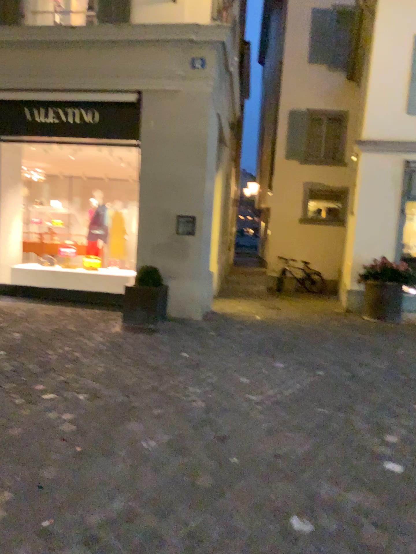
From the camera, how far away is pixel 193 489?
2.22 meters

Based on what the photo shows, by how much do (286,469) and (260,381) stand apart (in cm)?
141

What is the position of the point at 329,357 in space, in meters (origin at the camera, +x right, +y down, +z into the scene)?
(1.28, 0.91, 4.78)

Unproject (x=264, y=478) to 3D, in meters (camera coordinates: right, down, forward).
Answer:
(0.29, 1.07, 2.34)

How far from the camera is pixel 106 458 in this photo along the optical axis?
96.7 inches

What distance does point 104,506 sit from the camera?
2051 mm

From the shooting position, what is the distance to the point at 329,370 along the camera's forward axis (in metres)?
4.30

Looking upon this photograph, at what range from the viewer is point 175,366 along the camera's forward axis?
4098 millimetres

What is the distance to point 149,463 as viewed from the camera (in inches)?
95.7

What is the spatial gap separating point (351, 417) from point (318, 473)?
87cm

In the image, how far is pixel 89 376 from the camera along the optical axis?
12.1ft

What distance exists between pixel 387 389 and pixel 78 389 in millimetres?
2552

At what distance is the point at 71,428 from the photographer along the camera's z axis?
2779 mm

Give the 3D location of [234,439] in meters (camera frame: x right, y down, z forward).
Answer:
(0.16, 1.01, 2.74)

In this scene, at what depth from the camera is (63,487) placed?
7.17 feet
